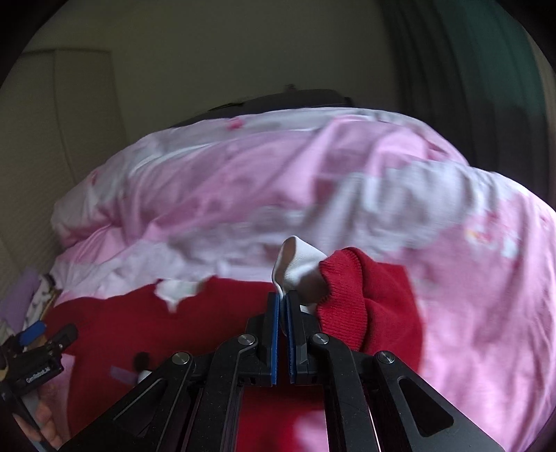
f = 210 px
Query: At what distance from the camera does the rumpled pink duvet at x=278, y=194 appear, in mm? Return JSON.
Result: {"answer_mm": 331}
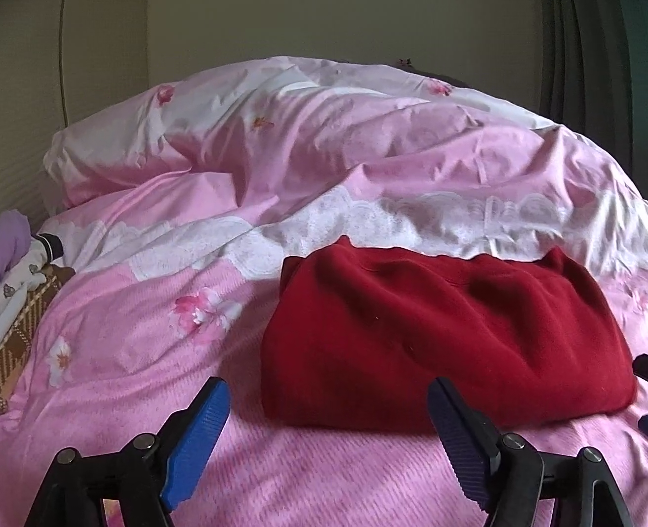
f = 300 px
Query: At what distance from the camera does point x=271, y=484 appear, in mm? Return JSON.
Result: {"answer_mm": 141}
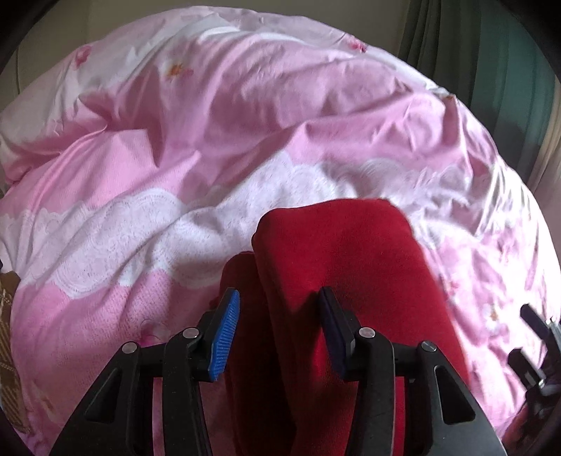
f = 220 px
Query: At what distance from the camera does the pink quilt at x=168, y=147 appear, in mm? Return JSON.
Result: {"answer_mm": 258}
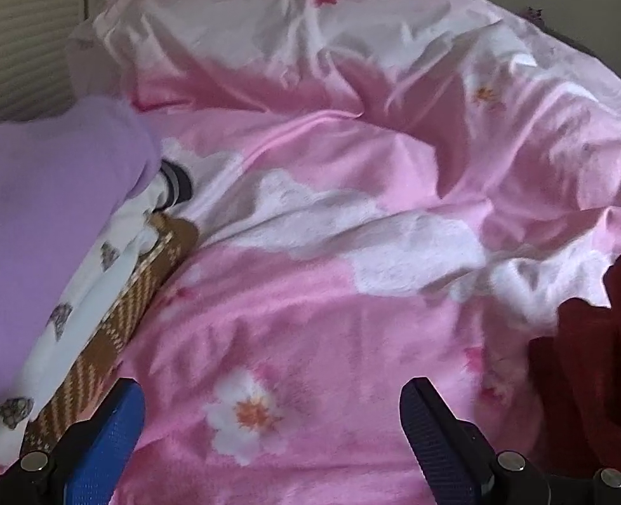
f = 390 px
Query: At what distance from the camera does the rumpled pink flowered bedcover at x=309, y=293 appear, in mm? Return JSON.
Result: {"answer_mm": 287}
